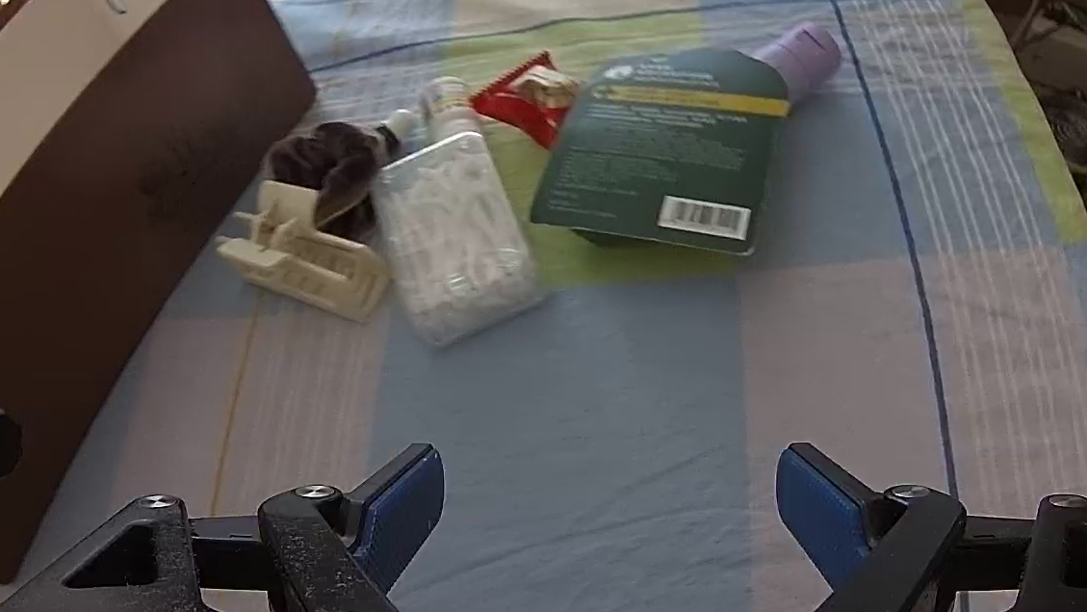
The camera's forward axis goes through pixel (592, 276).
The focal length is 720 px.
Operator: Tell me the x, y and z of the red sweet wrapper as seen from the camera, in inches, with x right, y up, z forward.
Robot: (-1.3, 3.5, 13.1)
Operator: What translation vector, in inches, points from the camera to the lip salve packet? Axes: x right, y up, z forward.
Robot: (1.0, 2.2, 11.5)
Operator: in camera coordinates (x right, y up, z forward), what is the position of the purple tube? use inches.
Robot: (3.7, 4.2, 12.4)
